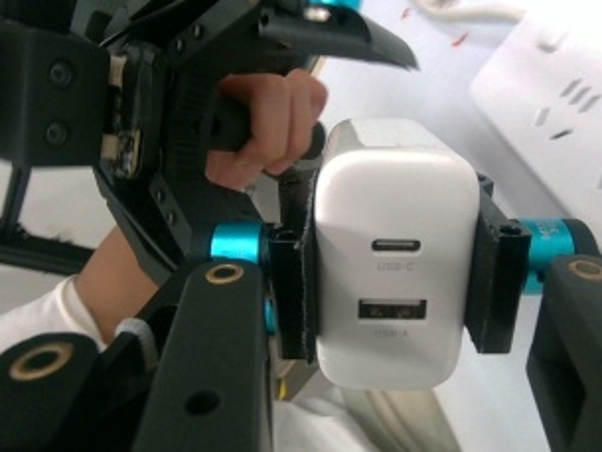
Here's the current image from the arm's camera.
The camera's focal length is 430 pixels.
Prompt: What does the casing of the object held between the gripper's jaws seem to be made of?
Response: Smooth, glossy plastic.

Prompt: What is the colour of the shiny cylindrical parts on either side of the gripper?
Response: Metallic teal blue.

Prompt: Taking depth into account, what's the distance between the spot at (393, 253) and point (62, 403)? In centimetres, please.
Response: 5.9

Prompt: the depth at the spot at (393, 253)? In centimetres, please.
Response: 8.6

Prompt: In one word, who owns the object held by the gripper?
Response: Unknown.

Prompt: What's the camera depth reading for point (62, 403)? In centimetres, please.
Response: 5.3

